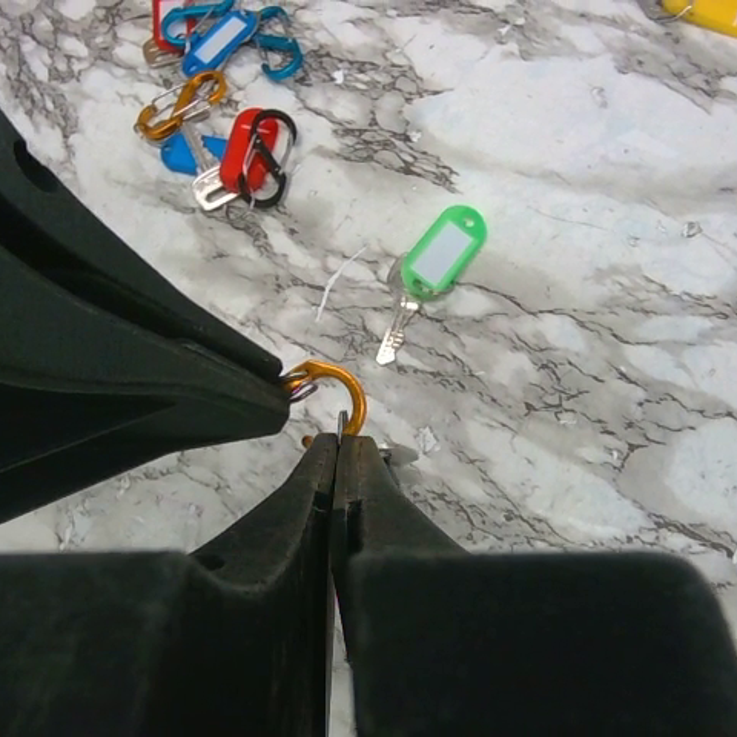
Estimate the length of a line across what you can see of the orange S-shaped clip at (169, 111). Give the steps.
Physical size ≈ 5.2 cm
Edge pixels: (139, 132), (223, 75)
Size in the image = √((223 - 139)² + (132 - 75)²) = 102 px
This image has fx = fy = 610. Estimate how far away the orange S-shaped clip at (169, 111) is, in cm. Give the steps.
Depth = focal length · physical size / size in the image = 610 · 5.2 / 102 = 31.1 cm
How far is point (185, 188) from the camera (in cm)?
29.9
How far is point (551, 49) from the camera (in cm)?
29.4
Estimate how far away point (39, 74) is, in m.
0.336
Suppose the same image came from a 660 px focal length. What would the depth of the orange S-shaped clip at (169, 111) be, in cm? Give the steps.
Depth = focal length · physical size / size in the image = 660 · 5.2 / 102 = 33.6 cm
